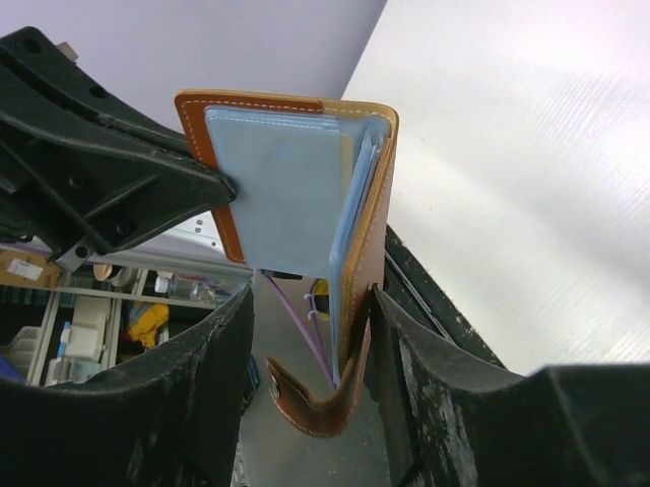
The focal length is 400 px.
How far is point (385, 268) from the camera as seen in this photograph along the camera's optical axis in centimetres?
49.7

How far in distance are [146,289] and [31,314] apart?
2.164 ft

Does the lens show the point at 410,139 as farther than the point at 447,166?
Yes

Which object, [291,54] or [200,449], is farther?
[291,54]

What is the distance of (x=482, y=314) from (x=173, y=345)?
1.074 ft

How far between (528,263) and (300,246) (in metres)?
0.23

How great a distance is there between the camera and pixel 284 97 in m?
0.15

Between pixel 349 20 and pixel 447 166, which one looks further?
pixel 349 20

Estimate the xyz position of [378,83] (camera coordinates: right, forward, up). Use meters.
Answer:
(0.074, 0.584, 0.238)

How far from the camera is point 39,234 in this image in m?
0.19

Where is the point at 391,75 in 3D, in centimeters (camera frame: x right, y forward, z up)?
(8.9, 55.7, 23.9)

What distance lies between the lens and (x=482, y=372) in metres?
0.07

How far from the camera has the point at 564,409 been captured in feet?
0.11

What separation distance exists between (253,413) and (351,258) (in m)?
0.71

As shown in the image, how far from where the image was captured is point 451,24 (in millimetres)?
471

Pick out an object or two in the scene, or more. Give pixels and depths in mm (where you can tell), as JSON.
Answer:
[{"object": "little brown tab strap", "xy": [310, 411]}, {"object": "card holder", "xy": [289, 183], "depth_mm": 166}]

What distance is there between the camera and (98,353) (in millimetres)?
2236

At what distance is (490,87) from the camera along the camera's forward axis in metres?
0.40
